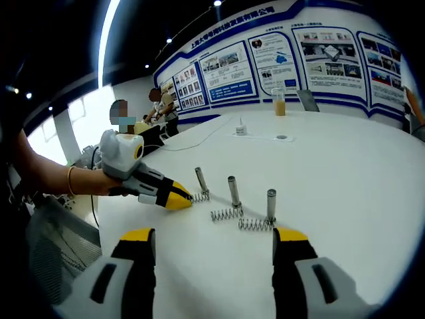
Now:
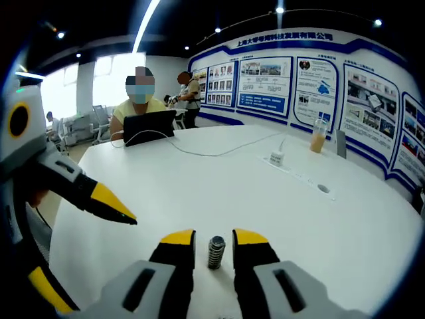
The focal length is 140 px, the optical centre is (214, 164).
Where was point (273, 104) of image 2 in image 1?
[241, 88]
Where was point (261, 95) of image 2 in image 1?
[228, 85]
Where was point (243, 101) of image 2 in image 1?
[214, 96]
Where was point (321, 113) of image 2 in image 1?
[286, 81]
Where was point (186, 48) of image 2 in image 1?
[147, 66]
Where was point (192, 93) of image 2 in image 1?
[169, 105]
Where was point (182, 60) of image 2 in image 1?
[147, 79]
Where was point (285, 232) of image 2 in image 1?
[247, 167]
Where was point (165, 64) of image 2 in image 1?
[132, 88]
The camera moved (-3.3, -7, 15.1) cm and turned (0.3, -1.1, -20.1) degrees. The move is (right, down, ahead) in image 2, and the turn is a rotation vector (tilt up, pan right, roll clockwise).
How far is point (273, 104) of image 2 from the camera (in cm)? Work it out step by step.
Match in image 1: (241, 88)
Lens distortion: too large to triangulate
Depth ≈ 205.2 cm
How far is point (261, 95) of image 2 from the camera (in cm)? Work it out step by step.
Match in image 1: (228, 85)
Lens distortion: too large to triangulate
Depth ≈ 218.5 cm
